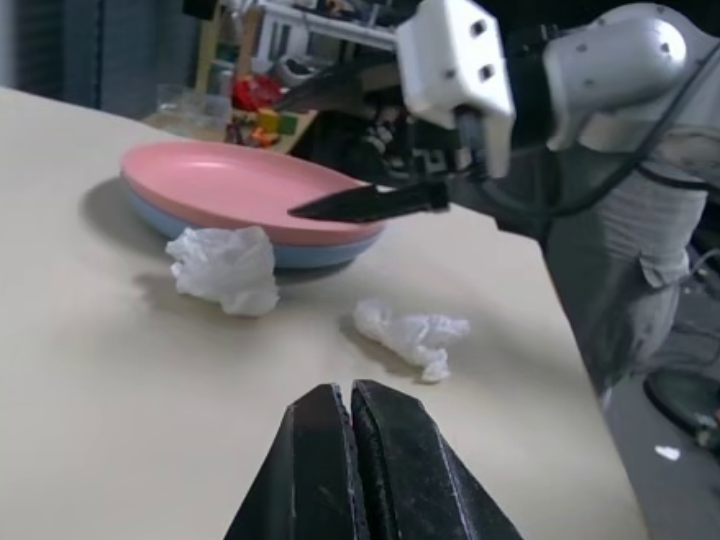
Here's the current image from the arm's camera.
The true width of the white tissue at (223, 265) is six centimetres.
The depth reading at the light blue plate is forty-one centimetres.
